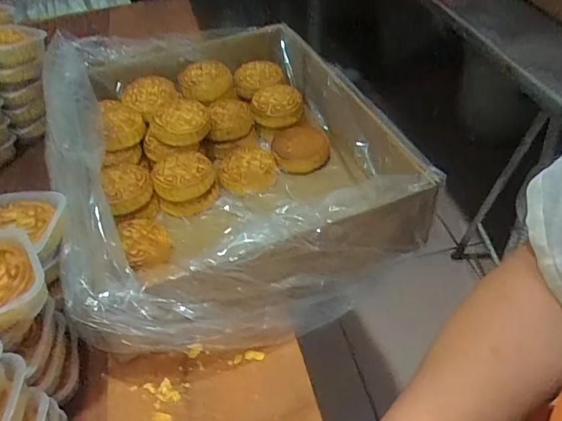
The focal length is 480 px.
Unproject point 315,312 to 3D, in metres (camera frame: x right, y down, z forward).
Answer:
(0.033, 0.097, 0.453)

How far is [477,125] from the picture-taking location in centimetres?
88.6

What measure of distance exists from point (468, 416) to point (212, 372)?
22.7 cm

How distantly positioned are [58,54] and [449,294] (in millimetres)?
1071

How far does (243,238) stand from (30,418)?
0.647 ft

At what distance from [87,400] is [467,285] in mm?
1066

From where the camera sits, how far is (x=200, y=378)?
42.8 centimetres

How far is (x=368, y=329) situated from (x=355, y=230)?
70.9cm

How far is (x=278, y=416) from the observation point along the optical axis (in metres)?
0.40

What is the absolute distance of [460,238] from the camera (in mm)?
1232

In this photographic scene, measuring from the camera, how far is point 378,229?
438mm

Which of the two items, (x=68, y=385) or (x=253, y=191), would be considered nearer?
(x=68, y=385)

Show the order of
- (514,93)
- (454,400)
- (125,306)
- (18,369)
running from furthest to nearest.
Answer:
(514,93) → (125,306) → (18,369) → (454,400)

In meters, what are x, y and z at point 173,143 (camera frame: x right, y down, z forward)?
(-0.130, -0.080, 0.574)

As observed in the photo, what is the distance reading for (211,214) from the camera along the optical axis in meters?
0.55

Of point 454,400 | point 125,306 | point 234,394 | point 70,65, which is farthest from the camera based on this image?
point 70,65

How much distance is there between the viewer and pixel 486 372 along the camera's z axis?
303 mm

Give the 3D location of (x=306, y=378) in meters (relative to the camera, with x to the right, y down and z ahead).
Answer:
(0.023, 0.149, 0.425)

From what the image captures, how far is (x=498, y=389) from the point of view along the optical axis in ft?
0.97

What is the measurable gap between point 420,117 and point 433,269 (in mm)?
495

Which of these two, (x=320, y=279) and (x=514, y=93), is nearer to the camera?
(x=320, y=279)

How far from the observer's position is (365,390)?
1.07 metres

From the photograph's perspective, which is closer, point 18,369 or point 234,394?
point 18,369
